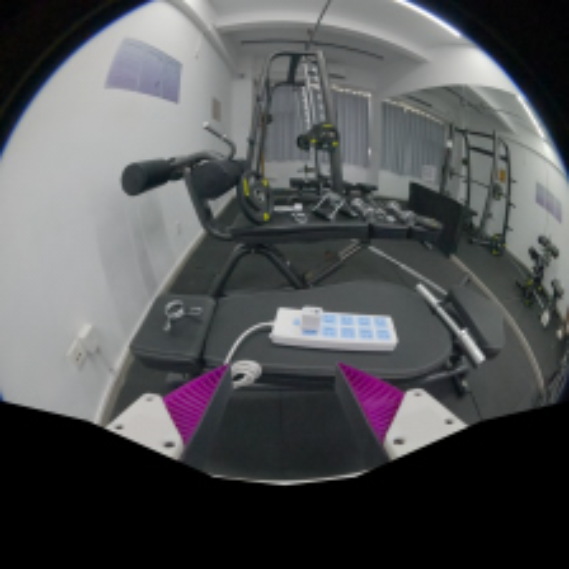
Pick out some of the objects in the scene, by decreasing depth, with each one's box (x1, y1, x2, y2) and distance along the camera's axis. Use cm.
gray curtain: [381, 104, 445, 178], 356.8 cm
gray curtain: [264, 86, 371, 168], 334.1 cm
black weight plate: [236, 170, 274, 224], 92.7 cm
black weight bench: [185, 160, 439, 297], 68.0 cm
metal spring clip: [163, 300, 203, 333], 59.5 cm
white power strip: [269, 307, 399, 351], 50.5 cm
white plug adapter: [300, 307, 323, 330], 48.3 cm
black weight bench: [130, 282, 505, 389], 46.4 cm

